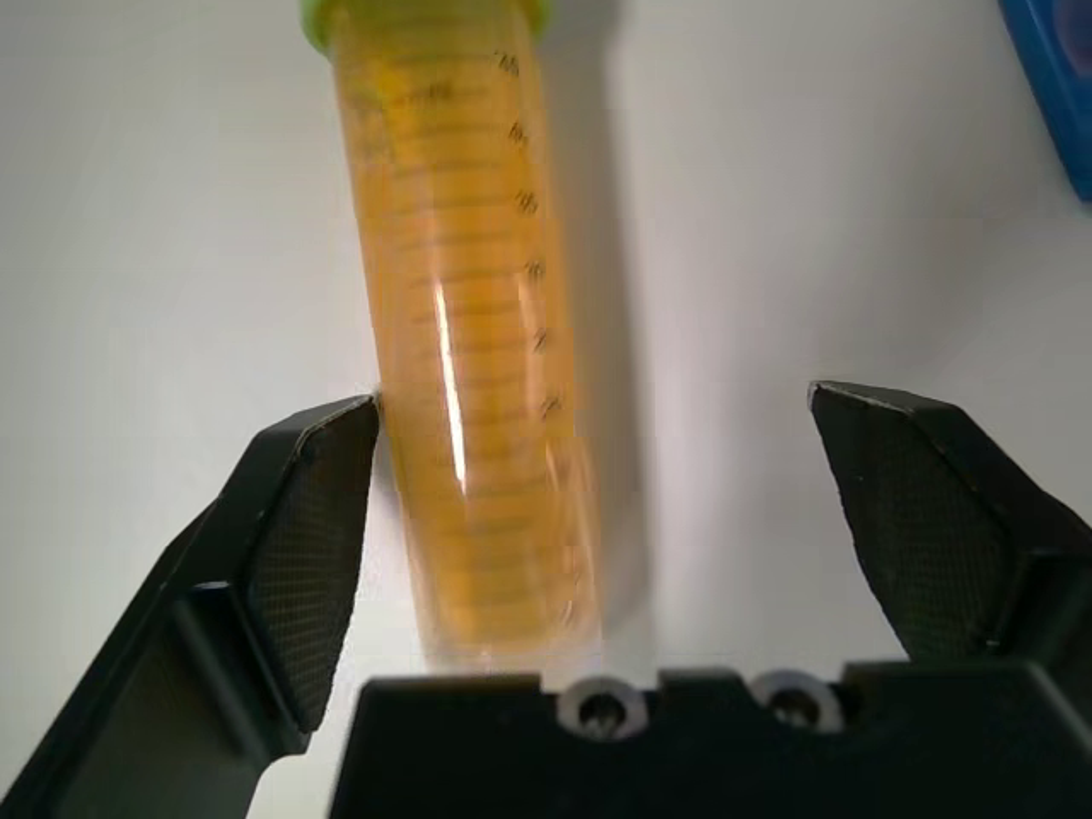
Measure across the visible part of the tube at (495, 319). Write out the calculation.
Physical size ≈ 2.9 cm
Edges: (374, 333), (569, 312)
Size in the image = sqrt((569 - 374)^2 + (333 - 312)^2) = 196 px
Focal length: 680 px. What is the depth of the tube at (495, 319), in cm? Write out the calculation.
Depth = focal length * physical size / size in the image = 680 * 2.9 / 196 = 10.1 cm
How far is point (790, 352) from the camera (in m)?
0.115
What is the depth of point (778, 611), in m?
0.115
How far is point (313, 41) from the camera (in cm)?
10.0
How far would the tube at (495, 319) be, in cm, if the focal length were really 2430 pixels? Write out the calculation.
Depth = focal length * physical size / size in the image = 2430 * 2.9 / 196 = 36.0 cm
